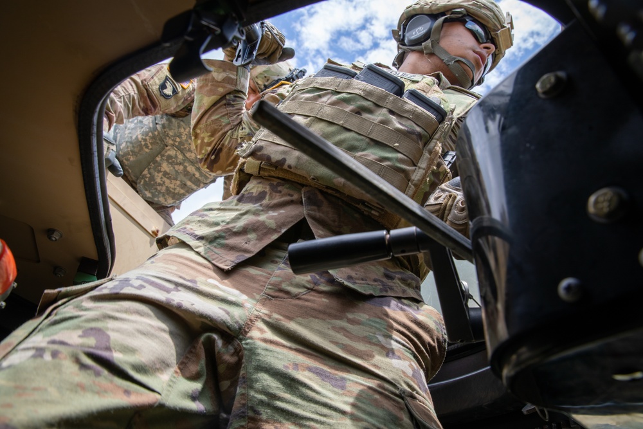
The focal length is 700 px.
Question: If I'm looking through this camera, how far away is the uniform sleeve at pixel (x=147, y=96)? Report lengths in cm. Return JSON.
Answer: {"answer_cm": 191.7}

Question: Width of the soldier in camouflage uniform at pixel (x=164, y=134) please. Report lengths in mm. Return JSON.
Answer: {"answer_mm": 485}

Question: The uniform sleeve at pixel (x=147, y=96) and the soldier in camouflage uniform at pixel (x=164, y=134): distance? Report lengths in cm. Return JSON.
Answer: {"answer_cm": 27.7}

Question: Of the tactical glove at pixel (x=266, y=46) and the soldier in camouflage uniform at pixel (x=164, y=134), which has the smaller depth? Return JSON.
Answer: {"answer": "tactical glove"}

